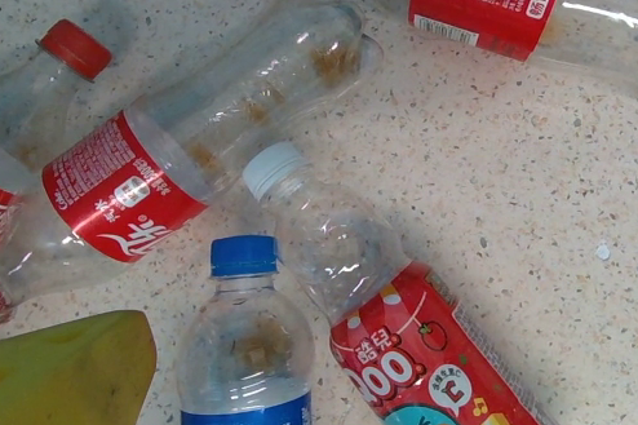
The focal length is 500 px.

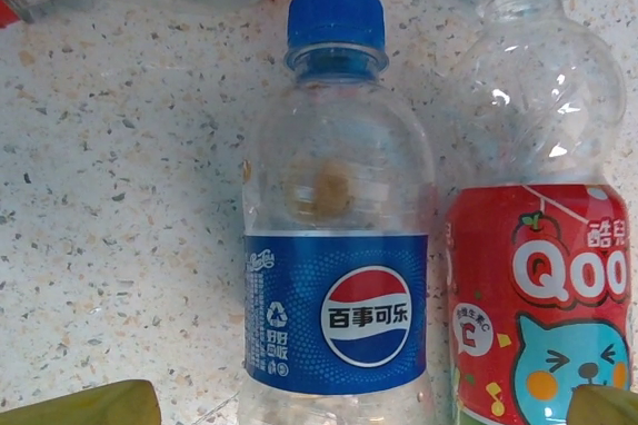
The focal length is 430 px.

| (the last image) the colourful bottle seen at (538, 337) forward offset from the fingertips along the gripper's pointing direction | 37 mm. |
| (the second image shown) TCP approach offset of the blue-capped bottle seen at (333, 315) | 24 mm. |
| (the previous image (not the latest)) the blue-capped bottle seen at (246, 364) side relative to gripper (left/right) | Left. |
